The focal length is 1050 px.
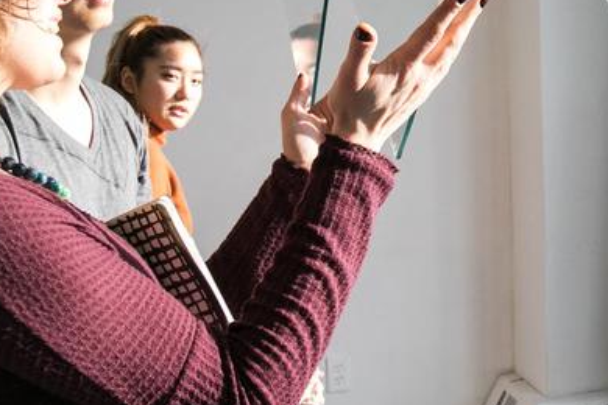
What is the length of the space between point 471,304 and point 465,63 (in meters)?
0.70

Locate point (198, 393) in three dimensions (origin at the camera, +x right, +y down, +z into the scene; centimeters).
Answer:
(-9, 16, 89)

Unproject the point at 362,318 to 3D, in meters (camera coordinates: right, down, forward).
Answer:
(0.16, 0.32, 2.94)

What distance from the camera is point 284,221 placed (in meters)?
1.28

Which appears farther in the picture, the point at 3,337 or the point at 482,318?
the point at 482,318

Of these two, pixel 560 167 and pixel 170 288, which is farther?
pixel 560 167

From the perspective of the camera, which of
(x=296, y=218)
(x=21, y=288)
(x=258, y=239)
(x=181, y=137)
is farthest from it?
(x=181, y=137)

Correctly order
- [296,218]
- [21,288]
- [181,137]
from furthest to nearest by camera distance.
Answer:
[181,137] → [296,218] → [21,288]

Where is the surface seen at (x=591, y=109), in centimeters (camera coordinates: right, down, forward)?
(79, -25, 284)

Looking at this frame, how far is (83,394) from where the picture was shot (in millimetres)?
861

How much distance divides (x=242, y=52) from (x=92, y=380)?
197 centimetres

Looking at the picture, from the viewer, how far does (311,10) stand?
1.62 meters

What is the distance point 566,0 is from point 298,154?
1733 millimetres

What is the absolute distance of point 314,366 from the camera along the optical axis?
969 mm

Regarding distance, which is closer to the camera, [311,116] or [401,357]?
[311,116]

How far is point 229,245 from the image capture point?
1308 mm

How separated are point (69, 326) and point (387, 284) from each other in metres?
2.15

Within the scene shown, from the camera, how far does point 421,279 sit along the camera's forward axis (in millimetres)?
2975

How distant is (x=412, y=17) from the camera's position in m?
1.29

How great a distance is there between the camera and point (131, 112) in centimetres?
176

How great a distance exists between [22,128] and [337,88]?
1.91 ft

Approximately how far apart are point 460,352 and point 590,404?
0.39 meters

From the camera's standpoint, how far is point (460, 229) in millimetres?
2990
